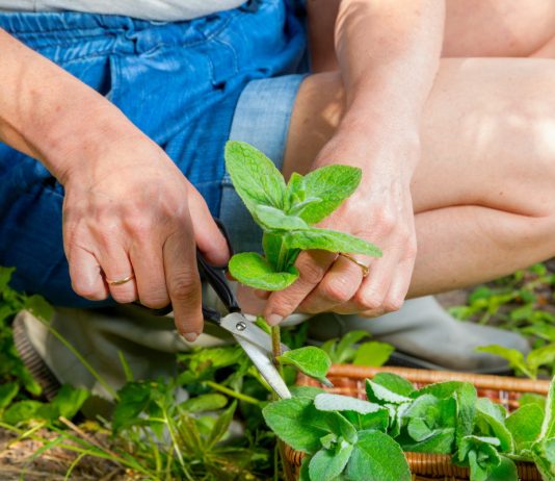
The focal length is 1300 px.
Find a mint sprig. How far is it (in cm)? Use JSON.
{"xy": [289, 214], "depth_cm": 83.5}
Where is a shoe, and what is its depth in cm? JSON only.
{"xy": [425, 337], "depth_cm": 140.5}
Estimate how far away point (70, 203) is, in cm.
94.6
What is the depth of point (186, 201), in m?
0.940
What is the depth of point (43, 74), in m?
0.986
